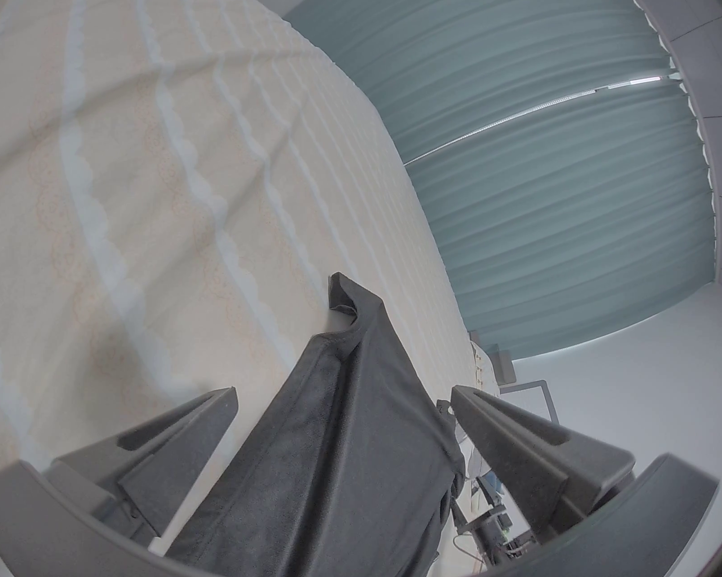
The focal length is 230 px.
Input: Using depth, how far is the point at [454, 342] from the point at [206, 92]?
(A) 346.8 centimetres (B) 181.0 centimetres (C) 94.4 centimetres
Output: C
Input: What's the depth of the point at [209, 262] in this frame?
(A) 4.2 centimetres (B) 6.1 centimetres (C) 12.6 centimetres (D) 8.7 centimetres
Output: C
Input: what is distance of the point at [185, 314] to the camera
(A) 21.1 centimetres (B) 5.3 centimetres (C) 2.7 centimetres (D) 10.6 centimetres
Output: D
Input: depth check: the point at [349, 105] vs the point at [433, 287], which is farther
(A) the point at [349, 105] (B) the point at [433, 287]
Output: B
